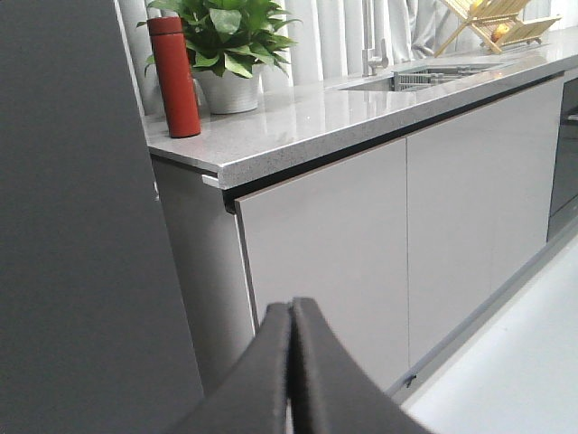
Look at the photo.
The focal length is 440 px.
<question>Distance of the spot at pixel x=42, y=241 from the lens, in mm? Tell me briefly.</question>
<answer>The depth is 503 mm.</answer>
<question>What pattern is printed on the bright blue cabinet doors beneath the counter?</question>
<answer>The doors are plain white, not blue.</answer>
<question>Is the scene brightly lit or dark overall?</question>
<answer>The scene is brightly lit overall.</answer>
<question>Are the camera and the potted plant at x=225, y=41 less than 800 mm apart?</question>
<answer>no</answer>
<question>how far is the red bottle at x=174, y=77 from the potted plant at x=225, y=41 in real life
(in mm) Tell me briefly.</question>
<answer>I'd say 245 mm.</answer>
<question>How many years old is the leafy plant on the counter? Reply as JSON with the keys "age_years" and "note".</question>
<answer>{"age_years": null, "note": "The plant's age can't be told from a photo."}</answer>
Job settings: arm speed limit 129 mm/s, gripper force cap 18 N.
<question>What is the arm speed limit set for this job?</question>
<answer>129 mm/s</answer>
